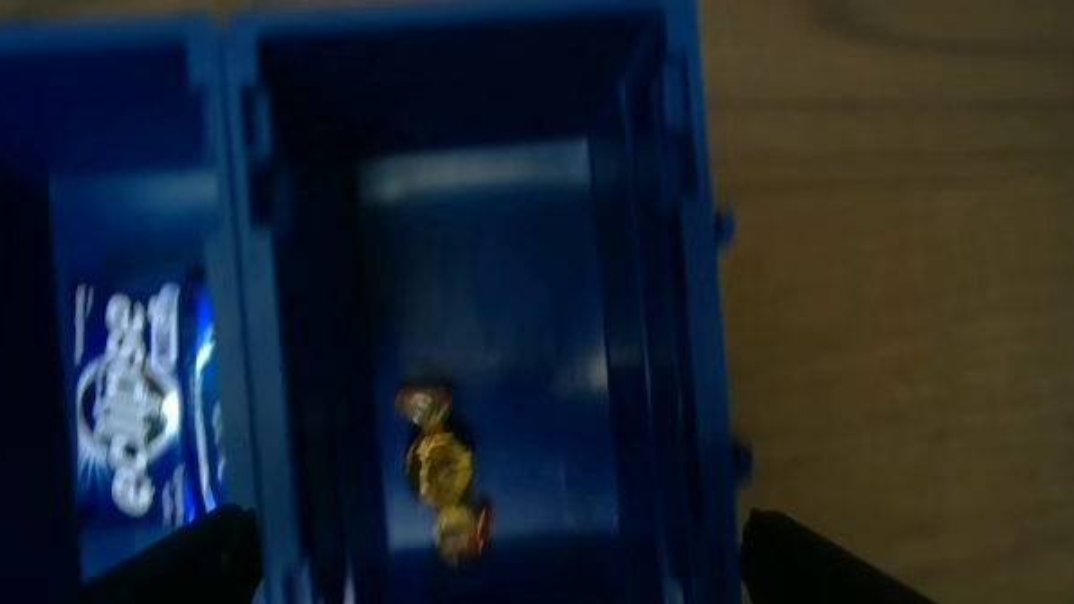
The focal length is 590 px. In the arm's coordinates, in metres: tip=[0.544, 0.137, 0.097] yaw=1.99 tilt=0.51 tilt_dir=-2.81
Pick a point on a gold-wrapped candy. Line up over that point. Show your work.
Gold-wrapped candy: at (438, 464)
Where the gripper would land: (495, 425)
Gap right in the image ≈ -0.017 m
Gap up in the image ≈ -0.012 m
Image right, in the arm's axes = (cos(yaw), sin(yaw)) = (cos(1.99), sin(1.99)) = (-0.407, 0.913)
Image up, in the arm's axes = (-sin(yaw), cos(yaw)) = (-0.913, -0.407)
Move = gap right · image right + gap up · image up = -0.017 · (-0.407, 0.913) + (-0.012) · (-0.913, -0.407) = (0.018, -0.011) m
New position = tip + move = (0.544, 0.137) + (0.018, -0.011) = (0.562, 0.126) m
Distance to move = √(0.018² + (-0.011)²) = 0.021 m
Already lined up (within 0.02 m)? 0.021 ≥ 0.02, so no
